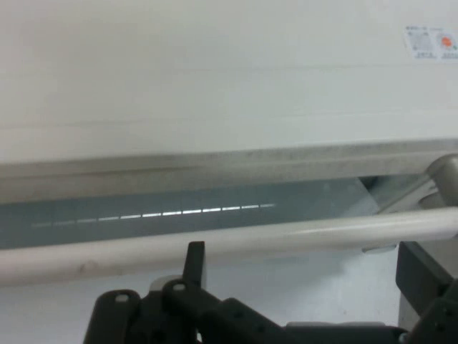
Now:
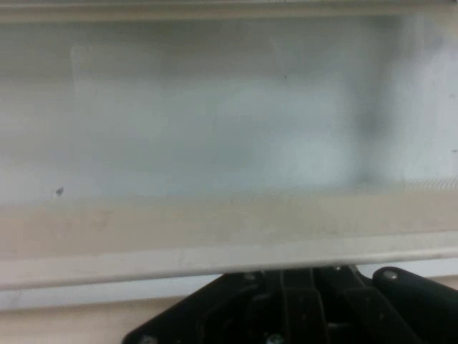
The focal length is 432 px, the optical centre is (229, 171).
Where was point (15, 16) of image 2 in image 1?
[34, 286]
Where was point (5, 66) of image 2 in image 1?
[29, 330]
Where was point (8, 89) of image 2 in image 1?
out of view
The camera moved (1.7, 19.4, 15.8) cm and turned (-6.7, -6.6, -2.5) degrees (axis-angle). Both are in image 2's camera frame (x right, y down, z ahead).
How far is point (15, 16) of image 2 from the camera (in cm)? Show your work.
In image 1: (34, 286)
Lens distortion: small
Without the rotation = (34, 286) rotated by (6.7, 6.6, 2.5) degrees = (91, 223)
Parallax in y = 223 - 16 = 207 px
Pixels from centre = 223 - 171 = 52 px
Depth = (focal length × move down - pixels from centre × move ahead) / parallax = (432 × 19.4 - 52 × 15.8) / 207 = (8380.8 - 821.6) / 207 = 7559.2 / 207 = 36.5 cm
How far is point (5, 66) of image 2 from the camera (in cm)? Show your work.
In image 1: (29, 330)
Lens distortion: small
Without the rotation = (29, 330) rotated by (6.7, 6.6, 2.5) degrees = (87, 262)
Parallax in y = 262 - 66 = 196 px
Pixels from centre = 262 - 171 = 91 px
Depth = (focal length × move down - pixels from centre × move ahead) / parallax = (432 × 19.4 - 91 × 15.8) / 196 = (8380.8 - 1437.8) / 196 = 6943 / 196 = 35.4 cm
